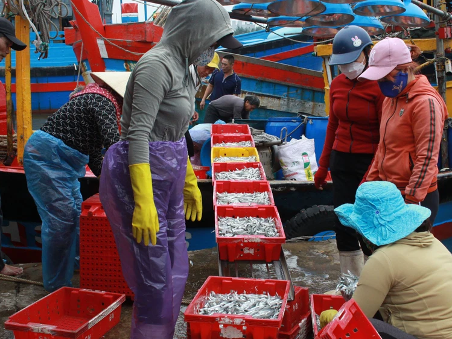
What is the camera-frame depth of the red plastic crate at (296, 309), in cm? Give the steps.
Edges: (305, 287), (291, 338)
Real size parallel to the image plane ≈ 31.6 cm
Apparent size = √((305 − 291)² + (338 − 287)²) = 53 px
Focal length ≈ 510 px
Depth = focal length × real size / apparent size = 510 × 31.6 / 53 = 304.1 cm
